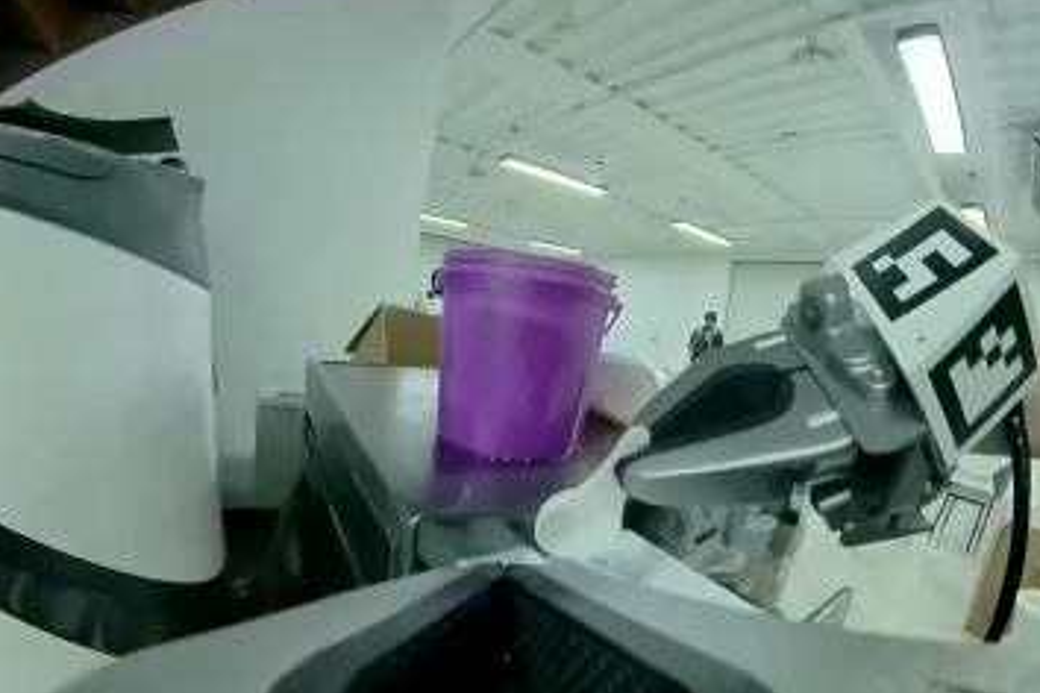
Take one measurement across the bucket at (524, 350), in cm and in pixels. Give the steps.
Real span ≈ 13.5 cm
Edges: (439, 356), (597, 356)
Span in the image = 597 - 439 = 158 px
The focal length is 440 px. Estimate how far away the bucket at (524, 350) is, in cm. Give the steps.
Distance = focal length · real span / span in the image = 440 · 13.5 / 158 = 37.6 cm
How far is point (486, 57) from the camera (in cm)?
245.9
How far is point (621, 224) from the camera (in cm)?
543.4
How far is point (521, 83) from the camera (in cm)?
270.1
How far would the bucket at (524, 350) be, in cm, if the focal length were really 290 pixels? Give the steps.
Distance = focal length · real span / span in the image = 290 · 13.5 / 158 = 24.8 cm
